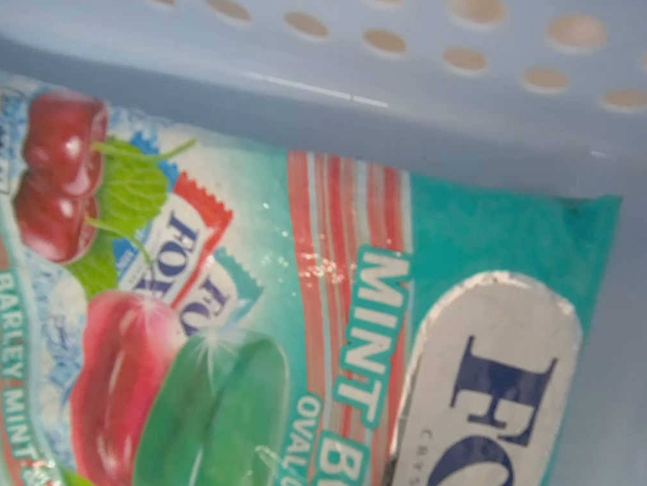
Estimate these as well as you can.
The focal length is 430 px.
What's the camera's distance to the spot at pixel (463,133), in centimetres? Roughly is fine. Roughly 10 cm.
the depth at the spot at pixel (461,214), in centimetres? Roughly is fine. Roughly 9 cm.
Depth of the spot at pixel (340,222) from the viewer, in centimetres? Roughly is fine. Roughly 9 cm.
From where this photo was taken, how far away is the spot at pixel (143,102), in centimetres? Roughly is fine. Roughly 11 cm.
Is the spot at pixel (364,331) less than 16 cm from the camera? Yep.
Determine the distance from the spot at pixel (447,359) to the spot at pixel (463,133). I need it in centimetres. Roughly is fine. Roughly 5 cm.
